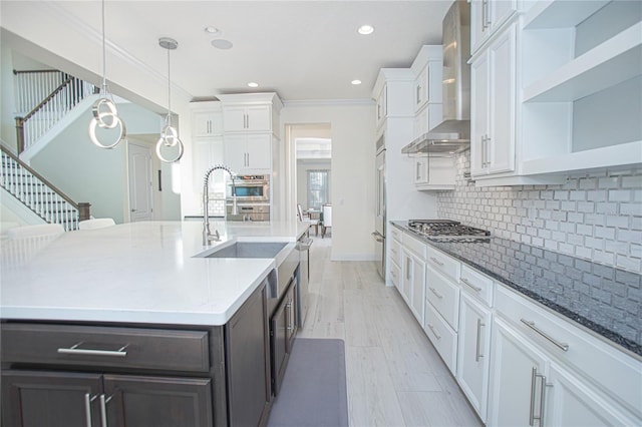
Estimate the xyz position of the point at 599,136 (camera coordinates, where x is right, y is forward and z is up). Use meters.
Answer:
(1.35, 1.42, 0.37)

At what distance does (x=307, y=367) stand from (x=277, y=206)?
3.47 m

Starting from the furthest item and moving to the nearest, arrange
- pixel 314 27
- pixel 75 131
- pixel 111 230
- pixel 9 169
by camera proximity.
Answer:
1. pixel 75 131
2. pixel 9 169
3. pixel 314 27
4. pixel 111 230

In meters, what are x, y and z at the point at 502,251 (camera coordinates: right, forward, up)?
(1.11, 1.78, -0.23)

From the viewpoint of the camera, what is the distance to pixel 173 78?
14.6ft

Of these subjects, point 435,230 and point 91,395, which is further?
point 435,230

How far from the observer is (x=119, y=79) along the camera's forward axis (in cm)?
368

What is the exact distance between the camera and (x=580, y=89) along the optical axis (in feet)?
4.50

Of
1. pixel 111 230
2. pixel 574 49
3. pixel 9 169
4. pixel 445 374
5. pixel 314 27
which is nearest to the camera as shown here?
pixel 574 49

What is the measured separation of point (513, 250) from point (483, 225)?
2.73ft

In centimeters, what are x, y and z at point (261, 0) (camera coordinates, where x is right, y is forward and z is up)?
(-54, 265, 194)

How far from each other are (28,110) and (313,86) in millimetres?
6381

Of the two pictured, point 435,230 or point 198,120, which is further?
point 198,120

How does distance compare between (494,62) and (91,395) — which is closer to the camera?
(91,395)

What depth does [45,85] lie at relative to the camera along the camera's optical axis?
6395mm

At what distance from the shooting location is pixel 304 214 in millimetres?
10656

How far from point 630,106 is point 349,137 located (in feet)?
14.0

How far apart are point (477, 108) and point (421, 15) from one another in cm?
150

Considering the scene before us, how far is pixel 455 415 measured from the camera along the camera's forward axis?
1.63 metres

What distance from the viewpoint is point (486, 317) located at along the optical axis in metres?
1.41

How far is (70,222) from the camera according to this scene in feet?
17.5

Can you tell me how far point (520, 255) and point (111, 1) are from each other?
3.88 metres

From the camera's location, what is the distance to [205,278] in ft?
3.70
